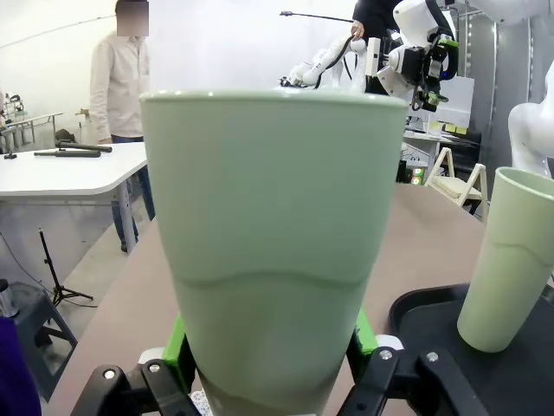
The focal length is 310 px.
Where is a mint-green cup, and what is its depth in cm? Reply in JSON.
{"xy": [267, 243], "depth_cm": 6.9}
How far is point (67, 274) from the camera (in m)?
1.729
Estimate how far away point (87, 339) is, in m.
0.238
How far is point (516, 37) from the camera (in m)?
2.205
